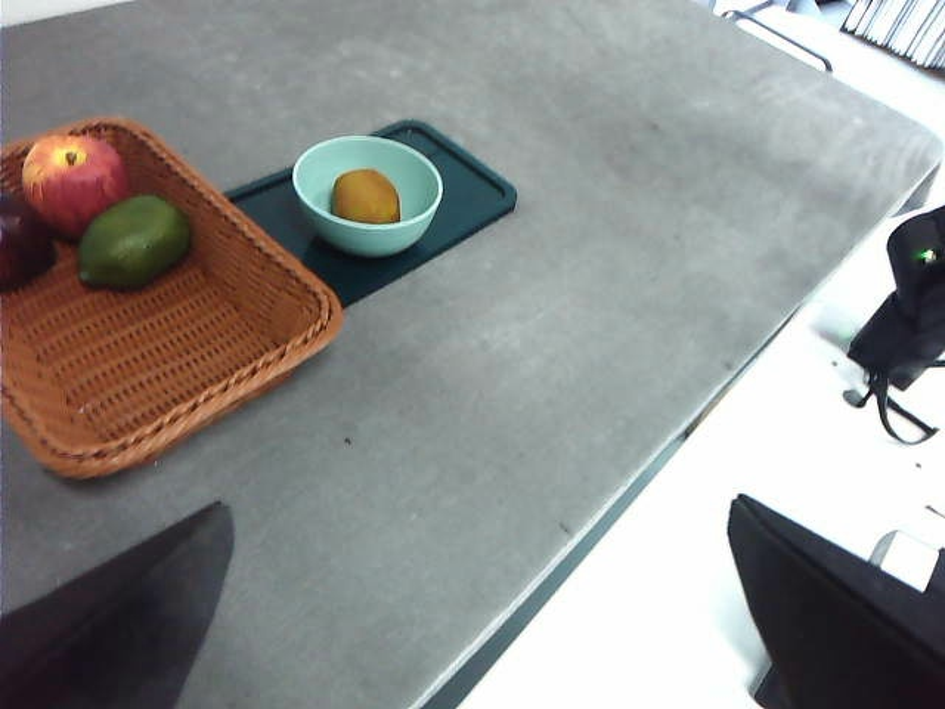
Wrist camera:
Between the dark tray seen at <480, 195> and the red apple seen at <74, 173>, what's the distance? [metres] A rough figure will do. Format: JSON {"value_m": 0.34}
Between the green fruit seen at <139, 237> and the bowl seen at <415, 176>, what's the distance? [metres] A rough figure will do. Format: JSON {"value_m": 0.23}
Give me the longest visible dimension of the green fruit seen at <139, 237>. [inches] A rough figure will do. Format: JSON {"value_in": 3}
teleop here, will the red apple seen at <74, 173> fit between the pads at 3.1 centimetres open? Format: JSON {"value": false}
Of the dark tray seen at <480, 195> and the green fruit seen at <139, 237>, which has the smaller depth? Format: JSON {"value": "green fruit"}
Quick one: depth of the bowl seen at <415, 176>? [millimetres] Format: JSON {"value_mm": 590}
